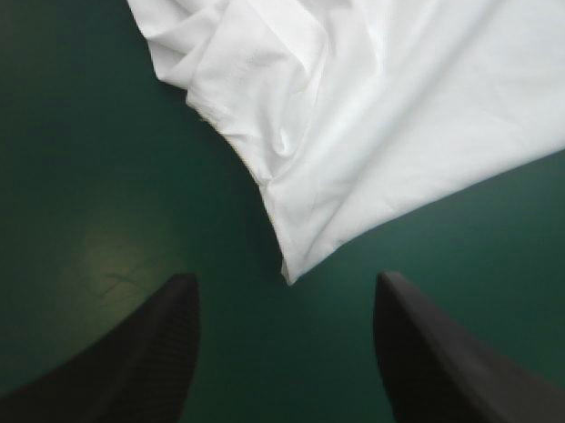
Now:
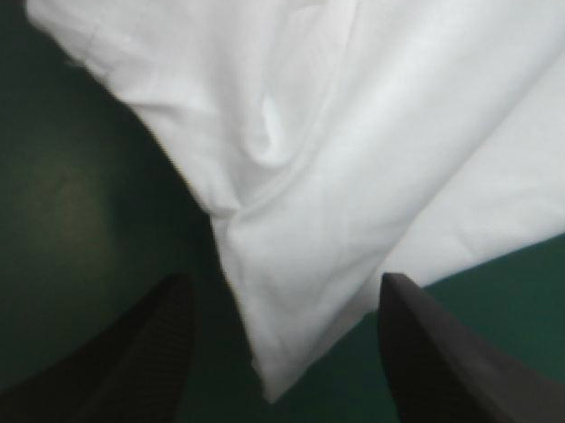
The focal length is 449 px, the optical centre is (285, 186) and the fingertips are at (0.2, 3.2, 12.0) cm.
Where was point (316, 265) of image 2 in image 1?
[306, 201]
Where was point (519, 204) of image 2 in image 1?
[415, 181]
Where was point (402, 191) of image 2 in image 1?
[344, 167]
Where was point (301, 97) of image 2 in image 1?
[296, 127]
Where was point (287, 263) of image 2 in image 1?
[294, 201]
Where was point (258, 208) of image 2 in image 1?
[280, 177]
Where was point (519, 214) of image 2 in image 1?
[415, 187]
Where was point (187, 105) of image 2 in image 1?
[249, 134]
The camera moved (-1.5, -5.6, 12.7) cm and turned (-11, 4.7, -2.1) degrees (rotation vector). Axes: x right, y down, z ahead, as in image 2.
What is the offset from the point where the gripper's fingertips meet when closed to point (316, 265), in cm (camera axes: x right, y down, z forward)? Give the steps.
Match in image 1: (306, 201)
Lens distortion: small
With the camera's turn undone = (306, 201) rotated by (11, -4.7, 2.1) degrees = (270, 114)
Parallax in y = 114 - 265 = -151 px
Pixels from centre = 114 - 186 = -72 px
Depth = (focal length × move down - pixels from centre × move ahead) / parallax = (449 × (-5.6) - (-72) × 12.7) / (-151) = (-2514.4 - (-914.4)) / (-151) = -1600 / (-151) = 10.6 cm
Right of the camera = (x - centre x) × depth / focal length = (316 - 285) × 10.6 / 449 = 0.7 cm
Down from the camera = (y - centre y) × depth / focal length = (265 - 186) × 10.6 / 449 = 1.9 cm
Offset = (right, down, depth) - fingertips = (0.7, 1.9, 10.6) - (0.2, 3.2, 12.0) = (0.5, -1.3, -1.4) cm
If I closed now, would that point be between the fingertips? maybe
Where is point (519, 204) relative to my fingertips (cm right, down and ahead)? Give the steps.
Match in image 1: (415, 181)
Lens distortion: small
With the camera's turn undone = (415, 181) rotated by (11, -4.7, 2.1) degrees = (380, 99)
Parallax in x = 380 - 519 = -139 px
Pixels from centre = 380 - 285 = 95 px
Depth = (focal length × move right - pixels from centre × move ahead) / parallax = (449 × (-1.5) - 95 × 12.7) / (-139) = (-673.5 - 1206.5) / (-139) = -1880 / (-139) = 13.5 cm
Right of the camera = (x - centre x) × depth / focal length = (519 - 285) × 13.5 / 449 = 7.0 cm
Down from the camera = (y - centre y) × depth / focal length = (204 - 186) × 13.5 / 449 = 0.5 cm
Offset = (right, down, depth) - fingertips = (7.0, 0.5, 13.5) - (0.2, 3.2, 12.0) = (6.8, -2.7, 1.5) cm
If I closed now, would that point be between the fingertips? no
